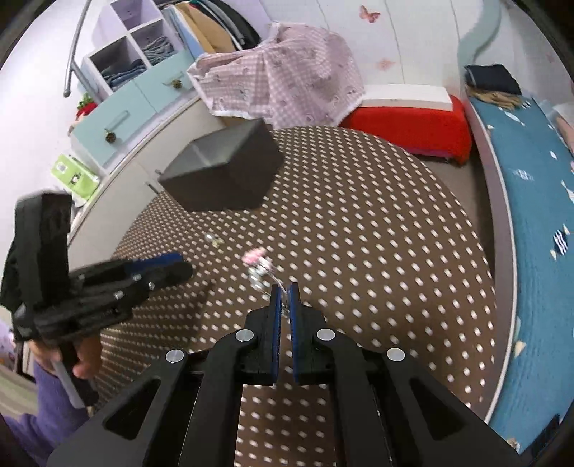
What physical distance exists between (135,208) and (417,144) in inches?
57.40

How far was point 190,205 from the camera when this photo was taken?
0.292 meters

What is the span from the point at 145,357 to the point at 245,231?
0.606ft

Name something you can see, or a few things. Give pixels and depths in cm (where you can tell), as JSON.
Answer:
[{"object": "purple sleeve", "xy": [55, 406]}, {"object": "pink checked cloth", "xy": [287, 75], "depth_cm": 69.9}, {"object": "white lid", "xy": [407, 96], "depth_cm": 87.0}]

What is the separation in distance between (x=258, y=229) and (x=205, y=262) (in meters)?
0.068

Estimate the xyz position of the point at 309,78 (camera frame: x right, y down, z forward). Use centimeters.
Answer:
(11.5, -70.2, 78.0)

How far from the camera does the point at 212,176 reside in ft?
0.723

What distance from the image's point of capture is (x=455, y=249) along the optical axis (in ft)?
0.431

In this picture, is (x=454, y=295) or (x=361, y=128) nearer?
(x=454, y=295)

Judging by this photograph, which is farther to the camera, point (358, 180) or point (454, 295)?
point (358, 180)

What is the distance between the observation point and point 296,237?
0.660 feet

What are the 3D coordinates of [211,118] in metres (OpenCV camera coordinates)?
(-0.372, -0.623, 0.983)

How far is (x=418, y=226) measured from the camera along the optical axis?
0.522ft

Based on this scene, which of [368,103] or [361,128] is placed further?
[361,128]

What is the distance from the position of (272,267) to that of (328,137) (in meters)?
0.202

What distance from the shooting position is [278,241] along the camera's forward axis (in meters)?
0.207

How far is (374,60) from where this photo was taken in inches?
37.17

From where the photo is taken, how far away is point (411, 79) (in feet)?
3.047
